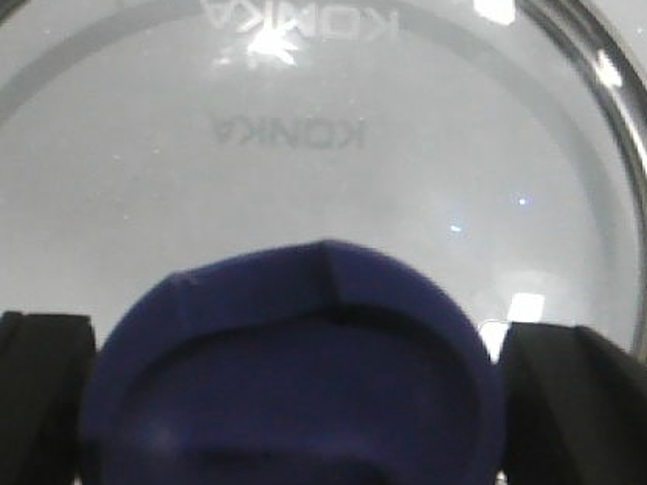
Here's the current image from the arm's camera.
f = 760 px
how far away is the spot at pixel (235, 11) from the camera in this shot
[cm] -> Around 15.9 cm
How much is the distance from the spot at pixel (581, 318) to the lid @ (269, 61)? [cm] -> Around 9.1 cm
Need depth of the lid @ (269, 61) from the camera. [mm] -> Around 161 mm
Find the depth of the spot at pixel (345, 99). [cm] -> Around 16.4 cm
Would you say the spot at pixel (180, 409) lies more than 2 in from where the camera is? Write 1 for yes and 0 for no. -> 1
